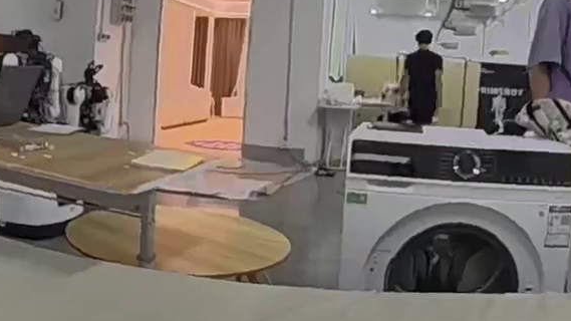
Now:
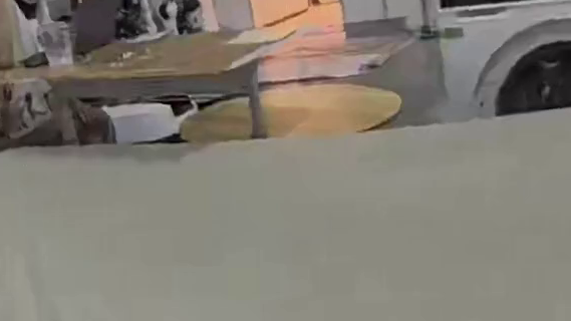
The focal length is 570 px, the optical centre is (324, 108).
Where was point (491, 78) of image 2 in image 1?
[385, 246]
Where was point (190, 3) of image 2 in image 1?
[98, 93]
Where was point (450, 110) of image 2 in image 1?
[337, 267]
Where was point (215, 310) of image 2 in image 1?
out of view
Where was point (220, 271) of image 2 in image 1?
out of view
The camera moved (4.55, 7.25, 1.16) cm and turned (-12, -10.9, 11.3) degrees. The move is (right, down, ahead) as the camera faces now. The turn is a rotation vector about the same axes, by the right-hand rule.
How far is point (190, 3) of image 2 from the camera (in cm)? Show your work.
In image 1: (98, 93)
Lens distortion: too large to triangulate
Estimated depth ~ 399.3 cm
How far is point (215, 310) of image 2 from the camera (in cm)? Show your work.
In image 1: out of view, so can't triangulate
Estimated depth ~ 55.8 cm
